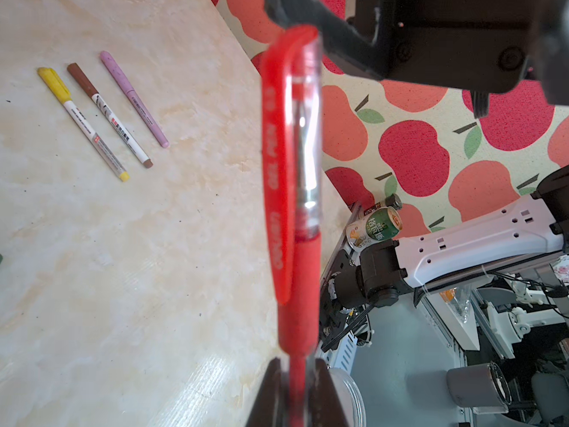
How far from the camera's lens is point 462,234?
1.303 ft

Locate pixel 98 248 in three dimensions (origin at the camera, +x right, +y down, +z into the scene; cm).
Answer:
(-18.8, 3.3, 30.1)

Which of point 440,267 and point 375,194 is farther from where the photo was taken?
point 375,194

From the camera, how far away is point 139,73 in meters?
0.428

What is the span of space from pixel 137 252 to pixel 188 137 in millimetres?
193

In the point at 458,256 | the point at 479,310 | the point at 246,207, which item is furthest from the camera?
the point at 479,310

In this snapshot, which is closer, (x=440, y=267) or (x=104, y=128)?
(x=104, y=128)

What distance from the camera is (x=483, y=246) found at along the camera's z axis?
379 millimetres

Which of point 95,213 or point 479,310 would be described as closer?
point 95,213

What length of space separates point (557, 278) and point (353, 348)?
52.6 centimetres

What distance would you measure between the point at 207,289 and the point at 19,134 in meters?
0.242

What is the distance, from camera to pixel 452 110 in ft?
1.990

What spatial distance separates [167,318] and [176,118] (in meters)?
0.274

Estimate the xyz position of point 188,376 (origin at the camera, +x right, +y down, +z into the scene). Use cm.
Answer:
(-10.1, 16.0, 31.2)

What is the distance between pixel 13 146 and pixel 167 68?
259 mm

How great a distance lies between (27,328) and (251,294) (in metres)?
0.234

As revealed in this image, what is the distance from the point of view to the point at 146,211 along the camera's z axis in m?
0.352

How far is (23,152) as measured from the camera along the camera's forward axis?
11.35 inches

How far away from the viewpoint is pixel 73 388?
24.8 centimetres

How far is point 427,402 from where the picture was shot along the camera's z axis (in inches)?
24.51

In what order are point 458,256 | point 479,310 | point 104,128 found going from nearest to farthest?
point 104,128, point 458,256, point 479,310

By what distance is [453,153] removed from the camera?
0.640 m

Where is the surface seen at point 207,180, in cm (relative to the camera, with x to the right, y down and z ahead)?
(-11.5, -4.6, 43.6)
